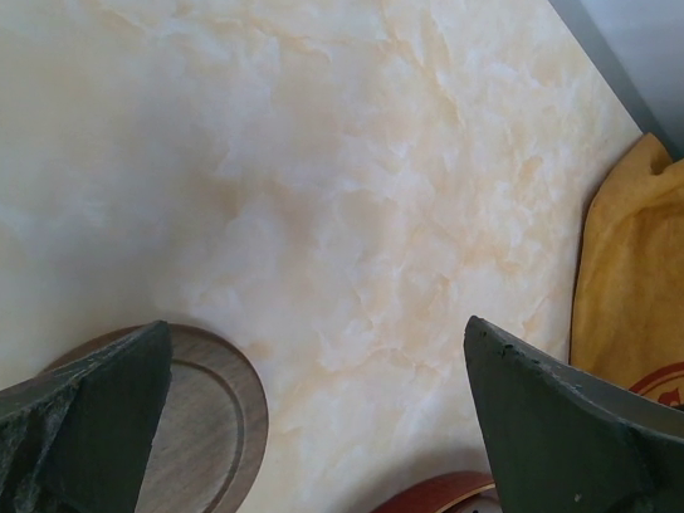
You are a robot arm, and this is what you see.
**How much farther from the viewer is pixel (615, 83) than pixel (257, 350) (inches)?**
5.8 in

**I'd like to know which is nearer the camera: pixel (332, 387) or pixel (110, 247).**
pixel (110, 247)

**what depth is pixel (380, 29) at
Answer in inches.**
7.5 in

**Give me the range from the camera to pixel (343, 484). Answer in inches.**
9.0 in

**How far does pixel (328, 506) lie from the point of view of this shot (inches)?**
8.8 in

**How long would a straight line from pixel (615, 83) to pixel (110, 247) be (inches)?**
13.1 in

